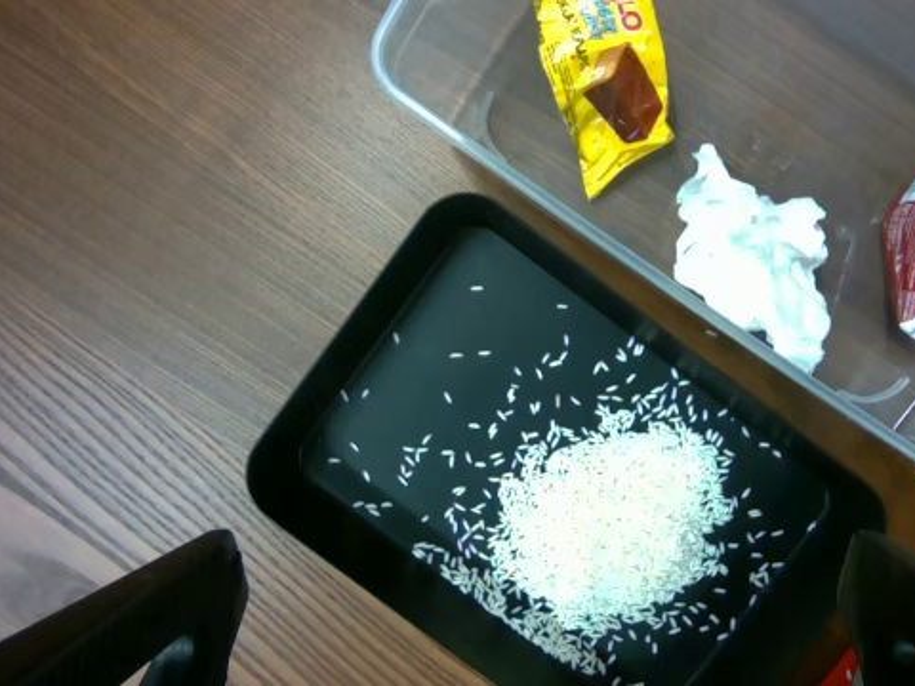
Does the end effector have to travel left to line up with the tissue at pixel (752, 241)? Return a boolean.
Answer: False
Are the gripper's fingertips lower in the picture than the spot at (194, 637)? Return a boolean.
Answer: False.
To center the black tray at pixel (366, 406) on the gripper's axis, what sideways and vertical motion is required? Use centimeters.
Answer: Left: 9.8 cm, down: 10.5 cm.
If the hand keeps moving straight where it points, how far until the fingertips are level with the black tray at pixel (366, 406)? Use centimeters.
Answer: 21.5 cm.
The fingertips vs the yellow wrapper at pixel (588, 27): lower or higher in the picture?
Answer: Lower.
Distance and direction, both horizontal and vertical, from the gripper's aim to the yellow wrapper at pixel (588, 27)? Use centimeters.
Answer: Right: 1.7 cm, up: 7.8 cm.
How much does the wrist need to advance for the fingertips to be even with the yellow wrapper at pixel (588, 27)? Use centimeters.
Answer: 23.4 cm.
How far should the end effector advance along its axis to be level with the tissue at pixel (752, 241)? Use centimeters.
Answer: 21.7 cm.
